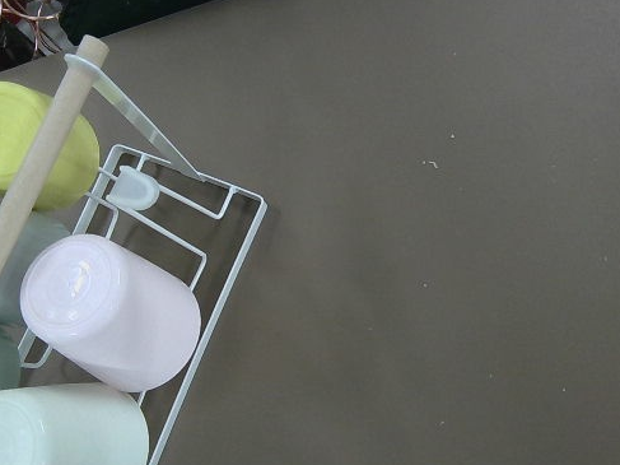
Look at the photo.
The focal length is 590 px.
1. Which of the spot at (604,5) or the spot at (611,446) is the shorter distance from the camera?
spot at (611,446)
2. Guess how far the spot at (461,303) is from the lens. [metres] Just the number.
0.418
3. How far is the spot at (577,4) from me, looking through this camera? [metres] Just the number.
0.463
4. Find the depth of the spot at (568,184). [metres] Just the number.
0.430
5. how far away is the spot at (450,55) from the camera in this shot
[metres] Just the number.
0.466
6. Taking depth into account, what's the distance between the spot at (461,303) and the spot at (568,184)? [metres] Just the number.
0.116
7. Please report the distance between the lens and the spot at (448,371). [metres] Just the number.
0.408
